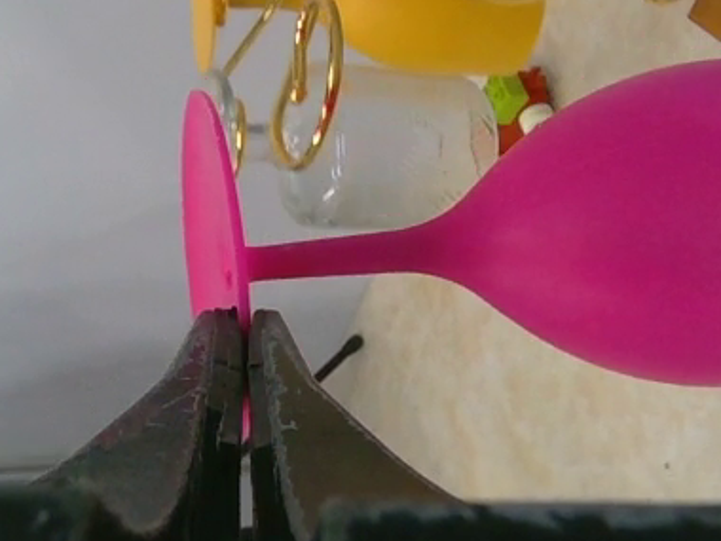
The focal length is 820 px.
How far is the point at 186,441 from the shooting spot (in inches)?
3.36

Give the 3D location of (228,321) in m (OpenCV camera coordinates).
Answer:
(-0.021, 0.008, 0.130)

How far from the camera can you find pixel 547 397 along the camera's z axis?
2.269 feet

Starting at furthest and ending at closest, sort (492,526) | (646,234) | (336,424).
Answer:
(646,234)
(336,424)
(492,526)

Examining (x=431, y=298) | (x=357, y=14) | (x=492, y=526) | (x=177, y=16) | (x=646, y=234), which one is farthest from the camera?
(x=431, y=298)

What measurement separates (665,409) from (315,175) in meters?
0.36

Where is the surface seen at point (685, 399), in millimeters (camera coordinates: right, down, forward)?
(207, 82, 562)

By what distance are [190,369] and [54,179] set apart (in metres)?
0.70

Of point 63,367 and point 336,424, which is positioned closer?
point 336,424

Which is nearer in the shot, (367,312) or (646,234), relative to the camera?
(646,234)

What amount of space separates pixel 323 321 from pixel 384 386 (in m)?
0.12

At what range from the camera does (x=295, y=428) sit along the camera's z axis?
0.09 meters

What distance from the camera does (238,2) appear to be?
396 mm

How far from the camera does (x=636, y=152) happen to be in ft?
0.56

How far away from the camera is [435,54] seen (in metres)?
0.41

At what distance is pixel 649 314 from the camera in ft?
0.57

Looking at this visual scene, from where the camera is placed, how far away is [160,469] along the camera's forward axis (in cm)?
7.7

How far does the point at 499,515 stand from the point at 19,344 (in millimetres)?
955

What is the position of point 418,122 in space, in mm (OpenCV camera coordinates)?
(22, -59, 325)

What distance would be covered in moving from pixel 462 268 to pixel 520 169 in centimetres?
2.4

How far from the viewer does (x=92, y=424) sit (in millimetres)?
1050

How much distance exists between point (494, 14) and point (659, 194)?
0.862 feet

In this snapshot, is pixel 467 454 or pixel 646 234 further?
pixel 467 454
